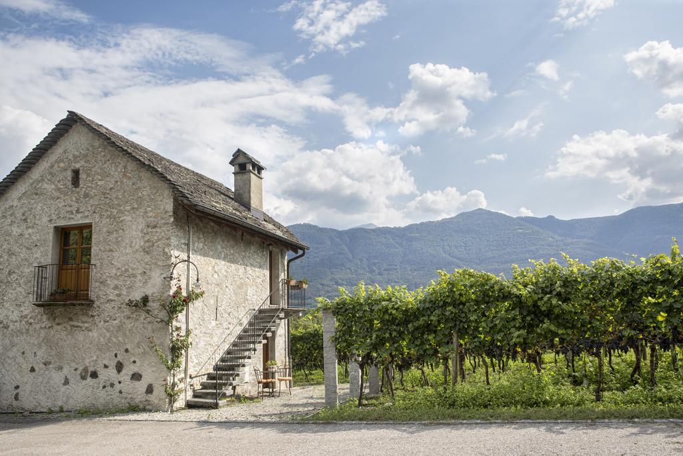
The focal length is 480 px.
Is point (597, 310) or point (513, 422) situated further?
point (597, 310)

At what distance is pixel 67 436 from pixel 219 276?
5723mm

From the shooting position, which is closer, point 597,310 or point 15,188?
point 597,310

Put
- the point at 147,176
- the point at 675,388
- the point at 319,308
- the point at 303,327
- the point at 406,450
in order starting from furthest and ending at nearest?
the point at 303,327 > the point at 147,176 > the point at 319,308 > the point at 675,388 > the point at 406,450

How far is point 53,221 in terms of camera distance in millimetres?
13180

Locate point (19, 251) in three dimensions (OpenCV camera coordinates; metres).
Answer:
(-8.93, 0.65, 13.45)

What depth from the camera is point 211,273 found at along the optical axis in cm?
1344

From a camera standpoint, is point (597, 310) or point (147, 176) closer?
point (597, 310)

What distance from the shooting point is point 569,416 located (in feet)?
23.5

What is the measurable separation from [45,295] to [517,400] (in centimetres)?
1169

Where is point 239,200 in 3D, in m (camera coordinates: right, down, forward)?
(-3.78, -1.01, 17.89)

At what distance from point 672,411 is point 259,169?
15.2 m

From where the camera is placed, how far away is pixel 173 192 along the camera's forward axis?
39.5ft

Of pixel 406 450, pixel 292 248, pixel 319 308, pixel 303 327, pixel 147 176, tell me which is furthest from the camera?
pixel 303 327

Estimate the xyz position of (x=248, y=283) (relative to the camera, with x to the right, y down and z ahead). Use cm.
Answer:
(-298, 177, 1554)

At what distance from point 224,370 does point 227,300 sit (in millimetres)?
2082

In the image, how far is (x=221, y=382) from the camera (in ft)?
40.1

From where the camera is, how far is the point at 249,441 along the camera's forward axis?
297 inches

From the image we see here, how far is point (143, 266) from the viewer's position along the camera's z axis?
12.0 m

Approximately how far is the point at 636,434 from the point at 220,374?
31.5 ft

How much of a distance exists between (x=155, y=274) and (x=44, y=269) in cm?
360

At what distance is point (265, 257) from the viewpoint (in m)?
16.9

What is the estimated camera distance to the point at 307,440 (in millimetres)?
7309
